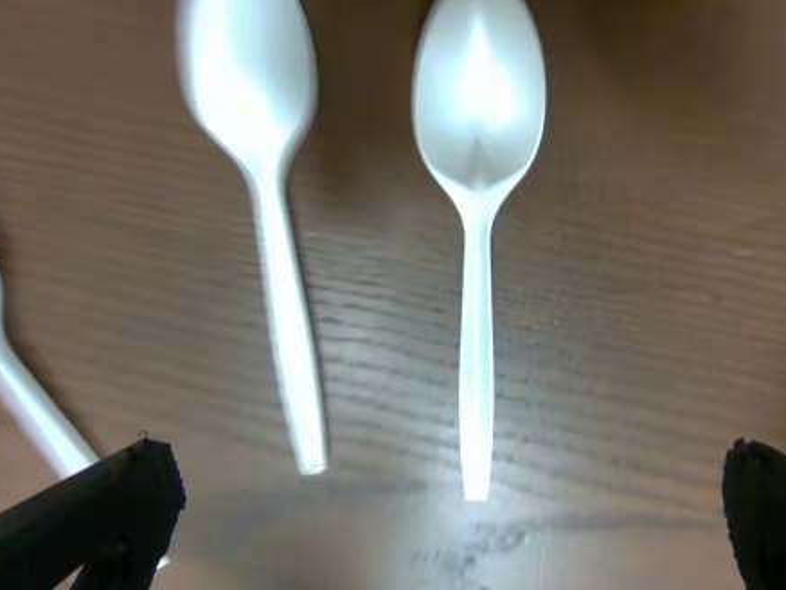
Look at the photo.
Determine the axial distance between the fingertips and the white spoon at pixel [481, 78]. roughly 0.097 m
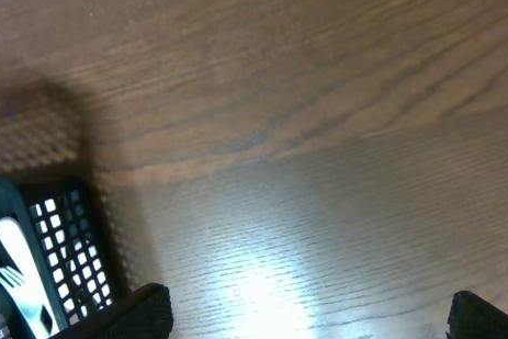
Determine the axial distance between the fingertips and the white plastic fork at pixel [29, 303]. roughly 0.177 m
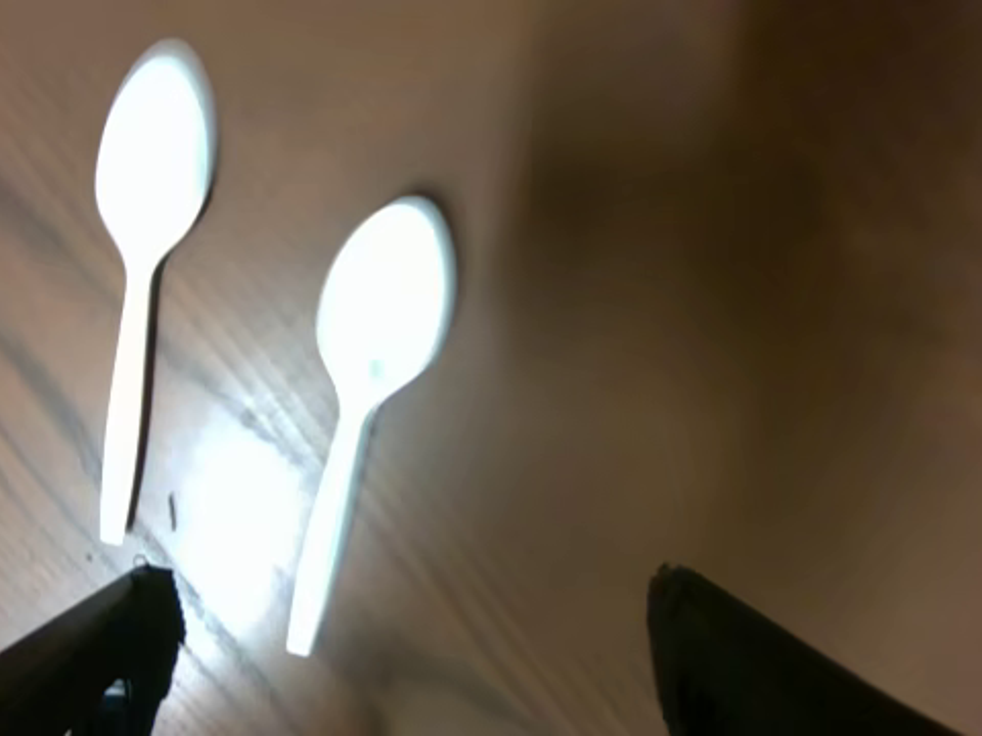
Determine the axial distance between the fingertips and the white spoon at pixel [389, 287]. roughly 0.131 m
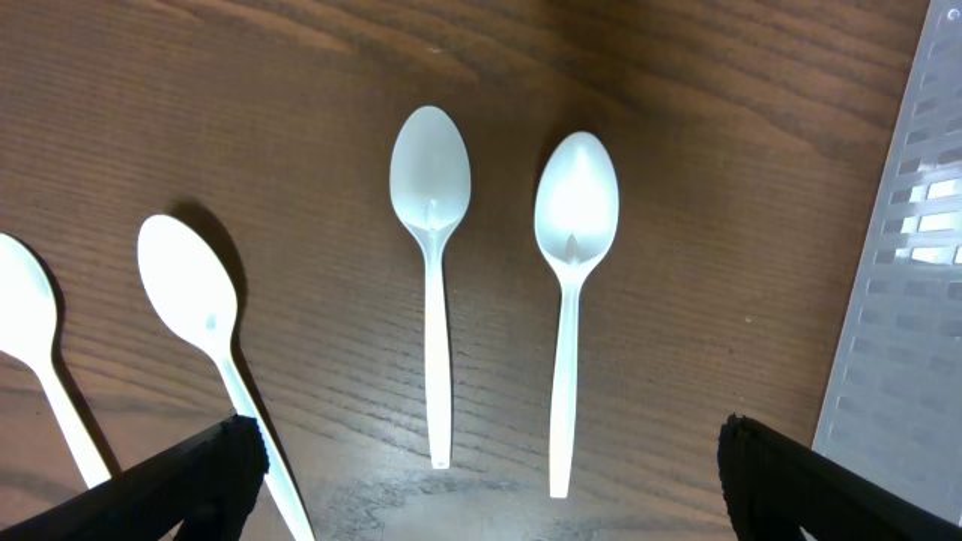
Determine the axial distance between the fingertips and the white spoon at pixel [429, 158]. roughly 0.152 m
